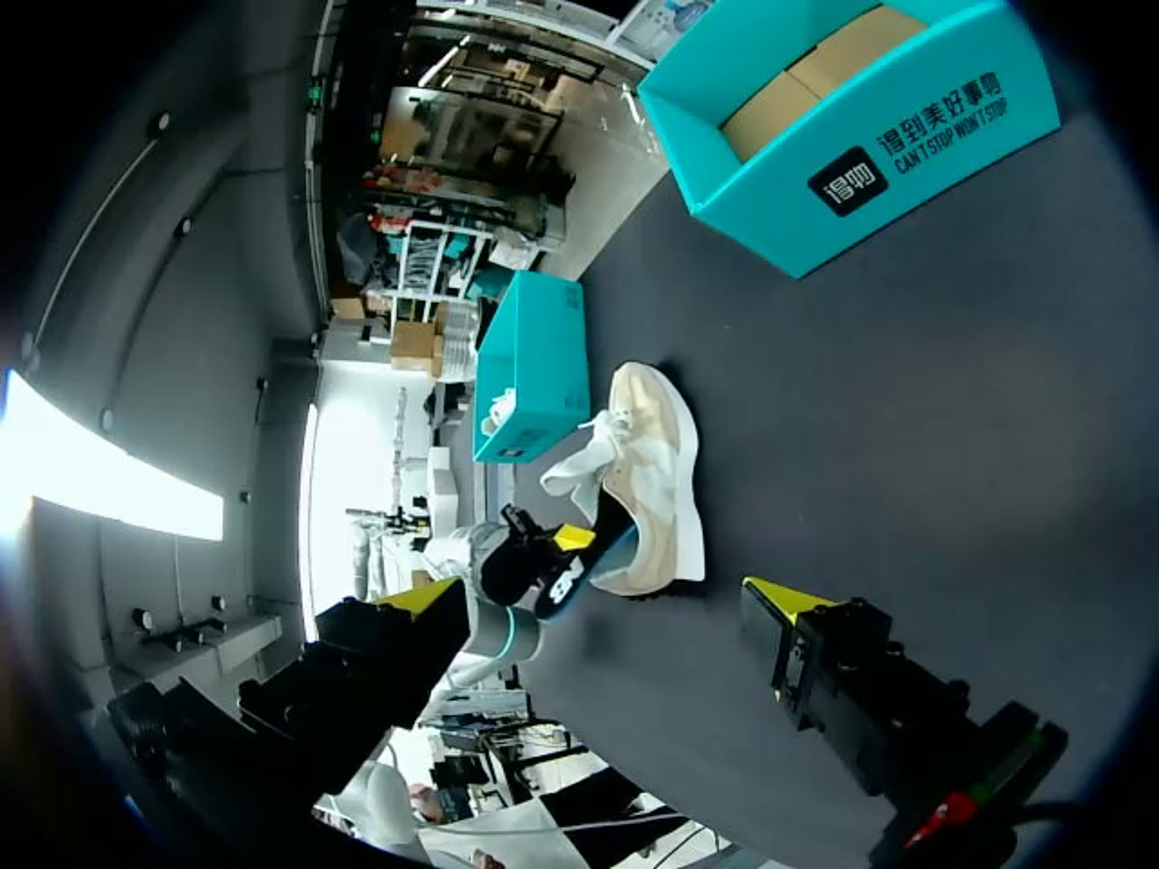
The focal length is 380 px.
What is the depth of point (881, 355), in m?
0.24
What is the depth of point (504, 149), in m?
3.52
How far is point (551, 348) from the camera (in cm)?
65.7
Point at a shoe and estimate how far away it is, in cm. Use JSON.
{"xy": [641, 448], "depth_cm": 41.1}
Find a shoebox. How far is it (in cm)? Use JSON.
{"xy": [533, 352], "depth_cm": 63.5}
